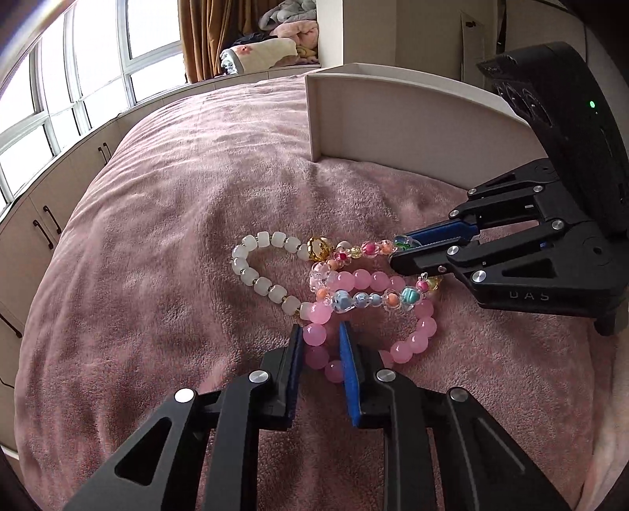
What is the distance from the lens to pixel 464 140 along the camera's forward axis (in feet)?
0.550

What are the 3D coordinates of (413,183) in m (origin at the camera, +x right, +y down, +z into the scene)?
(0.091, -0.083, 0.203)

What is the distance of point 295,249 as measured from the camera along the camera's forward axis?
15.6 centimetres

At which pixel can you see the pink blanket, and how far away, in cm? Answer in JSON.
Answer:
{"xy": [177, 236], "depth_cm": 15.7}

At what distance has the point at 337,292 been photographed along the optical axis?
0.122 metres

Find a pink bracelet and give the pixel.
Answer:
[370, 279]

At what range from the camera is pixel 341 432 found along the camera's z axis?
3.46 inches

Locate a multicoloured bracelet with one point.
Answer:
[370,300]

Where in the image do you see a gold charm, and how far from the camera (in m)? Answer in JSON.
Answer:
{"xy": [319, 248], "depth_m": 0.147}

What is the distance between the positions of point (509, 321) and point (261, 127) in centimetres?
35.8

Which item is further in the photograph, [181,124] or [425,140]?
[181,124]

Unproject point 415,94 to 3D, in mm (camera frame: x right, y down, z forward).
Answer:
(84, -151, 153)

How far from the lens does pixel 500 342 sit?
0.108 m

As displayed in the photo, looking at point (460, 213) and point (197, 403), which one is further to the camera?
point (460, 213)

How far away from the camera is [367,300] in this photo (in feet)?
0.398

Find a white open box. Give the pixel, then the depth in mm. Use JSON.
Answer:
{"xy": [393, 130], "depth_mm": 193}

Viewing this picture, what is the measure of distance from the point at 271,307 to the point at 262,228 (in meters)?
0.063

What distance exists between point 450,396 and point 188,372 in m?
0.114

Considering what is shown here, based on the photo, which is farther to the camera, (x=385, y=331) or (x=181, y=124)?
(x=181, y=124)

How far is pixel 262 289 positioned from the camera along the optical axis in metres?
0.137

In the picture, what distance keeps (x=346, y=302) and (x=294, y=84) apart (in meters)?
0.670

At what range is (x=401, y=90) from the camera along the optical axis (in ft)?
0.508

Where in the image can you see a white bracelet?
[252,275]
